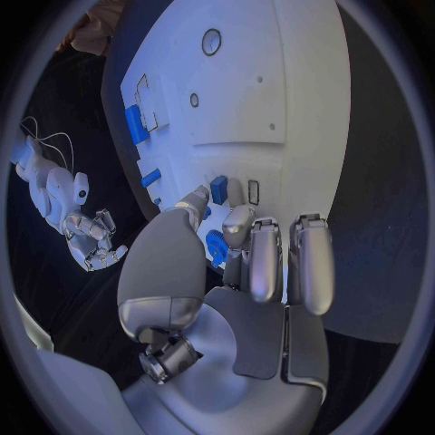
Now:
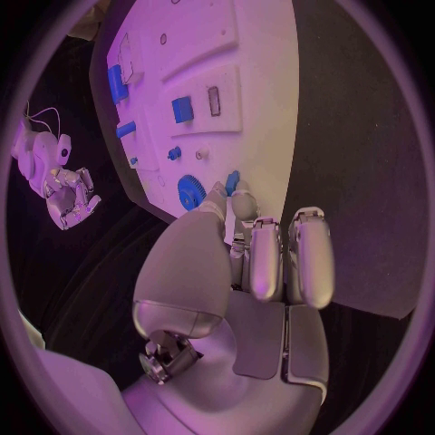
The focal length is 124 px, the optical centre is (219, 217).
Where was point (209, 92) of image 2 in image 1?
[249, 183]
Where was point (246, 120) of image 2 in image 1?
[281, 214]
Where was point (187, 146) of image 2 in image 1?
[218, 209]
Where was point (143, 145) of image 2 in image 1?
[169, 193]
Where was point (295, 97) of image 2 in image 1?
[328, 208]
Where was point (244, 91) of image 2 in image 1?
[283, 190]
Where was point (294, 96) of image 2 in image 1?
[326, 207]
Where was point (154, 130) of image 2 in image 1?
[182, 184]
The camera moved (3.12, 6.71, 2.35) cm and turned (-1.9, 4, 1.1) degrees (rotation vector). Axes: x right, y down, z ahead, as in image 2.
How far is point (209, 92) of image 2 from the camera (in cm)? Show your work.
In image 1: (249, 183)
Lens distortion: too large to triangulate
Depth ≈ 10.0 cm
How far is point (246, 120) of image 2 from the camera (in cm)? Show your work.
In image 1: (281, 214)
Lens distortion: too large to triangulate
Depth ≈ 10.5 cm
